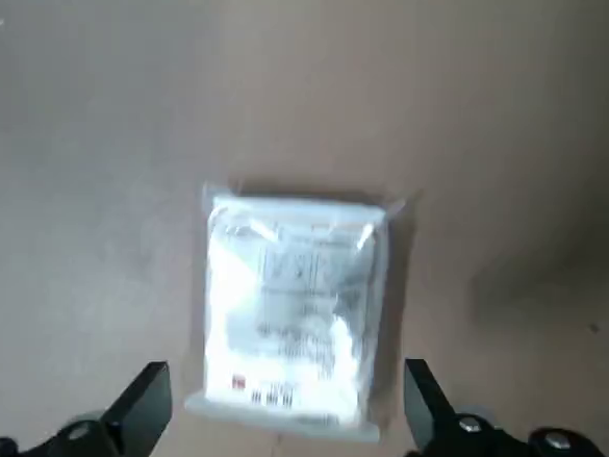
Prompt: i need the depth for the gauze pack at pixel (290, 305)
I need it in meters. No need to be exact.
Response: Approximately 0.17 meters.

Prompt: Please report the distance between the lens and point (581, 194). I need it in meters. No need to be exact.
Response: Approximately 0.16 meters.

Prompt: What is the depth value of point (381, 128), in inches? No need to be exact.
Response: Approximately 6 inches.

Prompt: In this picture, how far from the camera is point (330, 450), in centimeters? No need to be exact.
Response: Approximately 20 centimeters.

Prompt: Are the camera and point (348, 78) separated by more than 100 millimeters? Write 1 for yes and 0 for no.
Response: 1

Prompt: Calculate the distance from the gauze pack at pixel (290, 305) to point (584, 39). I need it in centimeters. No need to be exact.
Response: Approximately 15 centimeters.

